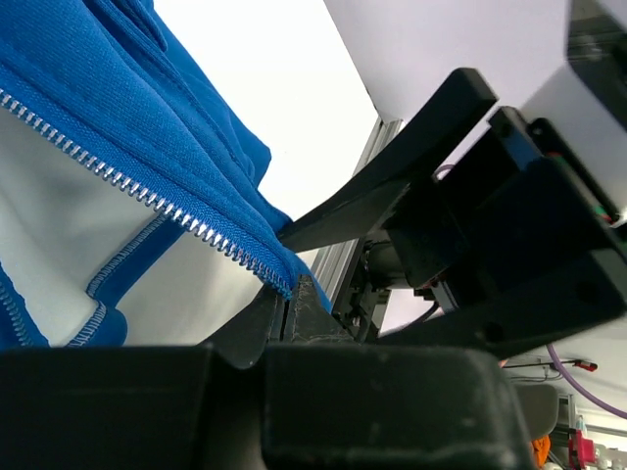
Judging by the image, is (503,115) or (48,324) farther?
(48,324)

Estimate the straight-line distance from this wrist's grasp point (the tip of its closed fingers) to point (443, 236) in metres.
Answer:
0.084

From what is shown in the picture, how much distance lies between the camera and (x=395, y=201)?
0.631 ft

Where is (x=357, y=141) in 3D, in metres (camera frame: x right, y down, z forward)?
(0.071, -0.136, 0.536)

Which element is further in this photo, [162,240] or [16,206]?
[162,240]

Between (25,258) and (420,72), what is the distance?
565mm

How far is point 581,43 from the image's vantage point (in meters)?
0.128

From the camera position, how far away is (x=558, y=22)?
480mm

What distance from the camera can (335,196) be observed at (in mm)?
182

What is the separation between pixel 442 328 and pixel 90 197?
0.221m

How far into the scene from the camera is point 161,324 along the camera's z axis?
0.901 feet

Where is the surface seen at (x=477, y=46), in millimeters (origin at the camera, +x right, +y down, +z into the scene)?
(240, -269, 533)

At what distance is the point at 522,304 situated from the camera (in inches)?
5.18

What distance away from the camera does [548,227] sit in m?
0.139

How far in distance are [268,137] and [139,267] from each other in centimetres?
18.9

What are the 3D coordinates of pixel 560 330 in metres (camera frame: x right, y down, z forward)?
(0.082, 0.029, 0.122)

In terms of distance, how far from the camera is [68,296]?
0.227 meters

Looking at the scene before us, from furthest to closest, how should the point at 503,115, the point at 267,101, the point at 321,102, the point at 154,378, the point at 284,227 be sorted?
the point at 321,102
the point at 267,101
the point at 284,227
the point at 503,115
the point at 154,378

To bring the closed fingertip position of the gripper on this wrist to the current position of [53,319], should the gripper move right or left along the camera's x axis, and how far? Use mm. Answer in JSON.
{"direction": "left", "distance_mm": 140}

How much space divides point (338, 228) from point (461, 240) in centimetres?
5.9

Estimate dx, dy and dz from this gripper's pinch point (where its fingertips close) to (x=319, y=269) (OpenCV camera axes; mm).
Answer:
(21, 19, 292)

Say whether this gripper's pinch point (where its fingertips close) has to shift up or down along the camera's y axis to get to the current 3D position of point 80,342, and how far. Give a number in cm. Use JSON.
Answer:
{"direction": "down", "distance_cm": 4.5}

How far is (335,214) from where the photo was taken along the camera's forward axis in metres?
0.183

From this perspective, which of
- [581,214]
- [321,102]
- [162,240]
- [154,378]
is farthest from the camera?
[321,102]

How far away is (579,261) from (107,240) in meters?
0.252

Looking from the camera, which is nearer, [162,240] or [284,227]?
[284,227]

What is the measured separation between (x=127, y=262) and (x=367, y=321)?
0.320 m
